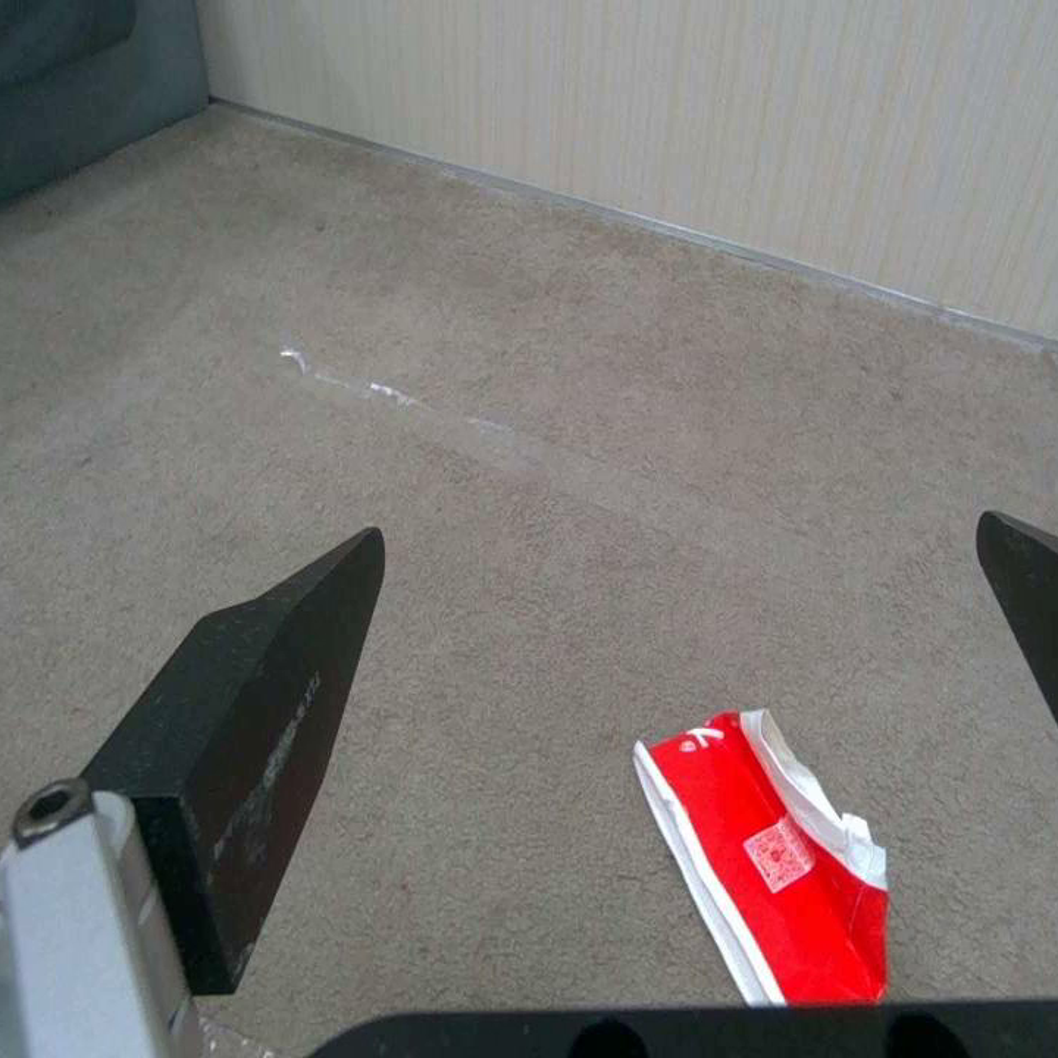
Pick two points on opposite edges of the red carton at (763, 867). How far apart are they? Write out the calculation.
True size ≈ 9.8 cm
Opposite edges: (695, 900), (863, 821)
Apparent size = √((863 − 695)² + (900 − 821)²) = 186 px
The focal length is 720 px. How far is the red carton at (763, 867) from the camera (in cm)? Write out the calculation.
Distance = focal length × true size ÷ apparent size = 720 × 9.8 ÷ 186 = 37.9 cm
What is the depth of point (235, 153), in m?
0.945
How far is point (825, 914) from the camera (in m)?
0.393
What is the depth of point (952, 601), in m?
0.590
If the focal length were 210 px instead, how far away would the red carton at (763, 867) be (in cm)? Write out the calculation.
Distance = focal length × true size ÷ apparent size = 210 × 9.8 ÷ 186 = 11.1 cm
